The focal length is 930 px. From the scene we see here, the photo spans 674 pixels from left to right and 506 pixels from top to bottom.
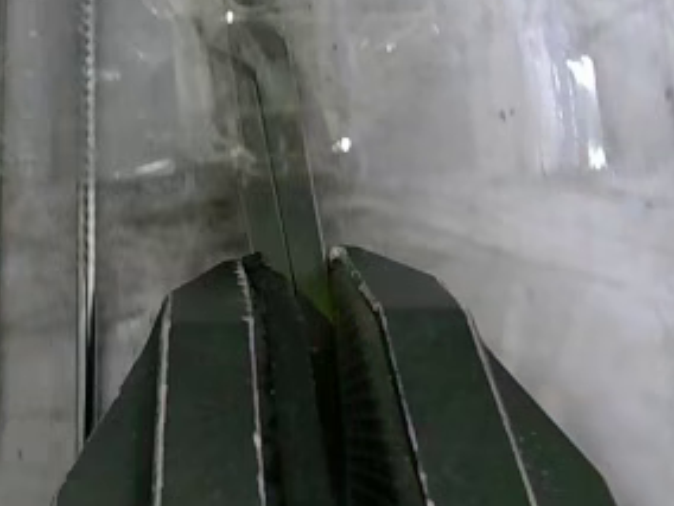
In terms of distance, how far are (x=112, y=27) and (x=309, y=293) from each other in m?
0.04

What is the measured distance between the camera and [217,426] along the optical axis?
68mm

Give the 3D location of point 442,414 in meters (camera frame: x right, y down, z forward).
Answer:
(0.008, 0.012, 0.071)

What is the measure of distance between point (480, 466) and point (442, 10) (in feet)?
0.22

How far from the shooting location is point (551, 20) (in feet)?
0.40

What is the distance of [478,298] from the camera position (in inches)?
4.38

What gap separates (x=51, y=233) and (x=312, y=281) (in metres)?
0.03

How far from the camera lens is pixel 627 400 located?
0.365 feet

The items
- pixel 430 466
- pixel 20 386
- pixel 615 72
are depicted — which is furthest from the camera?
pixel 615 72

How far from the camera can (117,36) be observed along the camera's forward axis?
0.360 feet

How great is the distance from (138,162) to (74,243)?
0.01 m

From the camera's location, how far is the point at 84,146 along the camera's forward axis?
4.18 inches

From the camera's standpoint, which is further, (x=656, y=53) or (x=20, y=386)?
(x=656, y=53)

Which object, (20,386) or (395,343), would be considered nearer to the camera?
(395,343)

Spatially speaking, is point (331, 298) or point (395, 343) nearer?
point (395, 343)

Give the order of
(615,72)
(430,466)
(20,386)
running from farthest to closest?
1. (615,72)
2. (20,386)
3. (430,466)

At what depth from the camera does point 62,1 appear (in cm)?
11.0

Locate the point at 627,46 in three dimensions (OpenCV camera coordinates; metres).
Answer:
(0.036, -0.026, 0.122)

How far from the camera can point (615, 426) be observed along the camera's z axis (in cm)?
11.0

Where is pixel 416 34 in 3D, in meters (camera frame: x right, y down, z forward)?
(0.010, -0.027, 0.117)

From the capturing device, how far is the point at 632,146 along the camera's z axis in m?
0.12

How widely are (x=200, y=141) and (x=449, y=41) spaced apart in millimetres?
34
